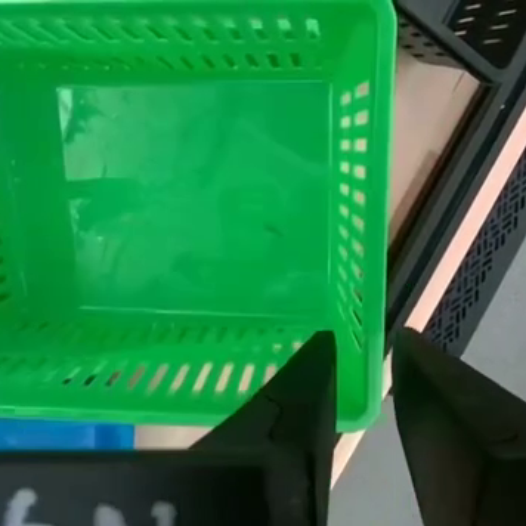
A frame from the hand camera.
After going 9 centimeters forward, am I still short of the black basket at (423, 241)?
yep
Please say if the black basket at (423, 241) is on the left or right of the tool.
For the black basket at (423, 241), it's right.
Does the ray from the fingers go within 5 centimeters of the green basket at (114, 155)?
nope
Along the approach vector, what's the offset from the TCP to the green basket at (114, 155)? Measure in centimetres.
Approx. 10.3 centimeters.
